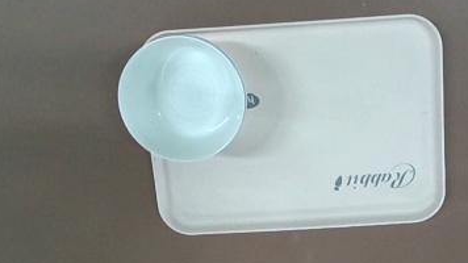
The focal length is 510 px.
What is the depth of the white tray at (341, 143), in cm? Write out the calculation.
Actual size ~ 22.1 cm
Edges: (292, 23), (304, 227)
Size in the image = sqrt((304 - 292)**2 + (227 - 23)**2) = 204 px
Distance from the camera = focal length * actual size / size in the image = 510 * 22.1 / 204 = 55.2 cm
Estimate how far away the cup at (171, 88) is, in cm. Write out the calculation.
Actual size ~ 12.2 cm
Edges: (135, 52), (227, 144)
Size in the image = sqrt((227 - 135)**2 + (144 - 52)**2) = 130 px
Distance from the camera = focal length * actual size / size in the image = 510 * 12.2 / 130 = 47.9 cm
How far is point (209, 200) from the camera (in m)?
0.554
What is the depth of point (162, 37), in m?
0.471
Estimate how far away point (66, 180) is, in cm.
55.5
